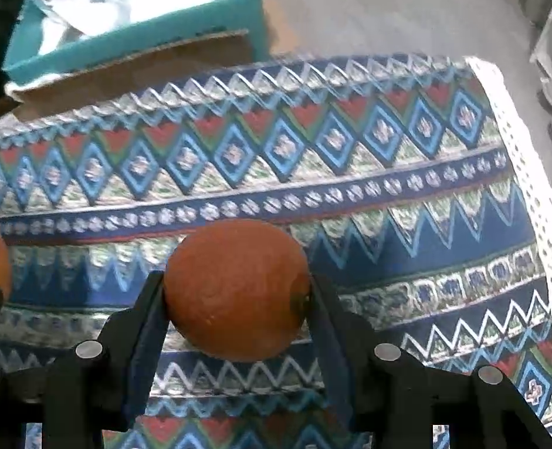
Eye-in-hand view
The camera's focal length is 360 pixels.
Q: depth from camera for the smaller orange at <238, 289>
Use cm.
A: Approximately 10.0 cm.
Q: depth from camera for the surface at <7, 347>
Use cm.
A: Approximately 20.5 cm.
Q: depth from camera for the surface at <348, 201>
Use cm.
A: Approximately 24.0 cm.
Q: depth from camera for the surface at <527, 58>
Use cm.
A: Approximately 79.3 cm.
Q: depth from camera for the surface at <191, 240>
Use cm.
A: Approximately 11.1 cm.
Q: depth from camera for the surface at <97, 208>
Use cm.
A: Approximately 24.4 cm.
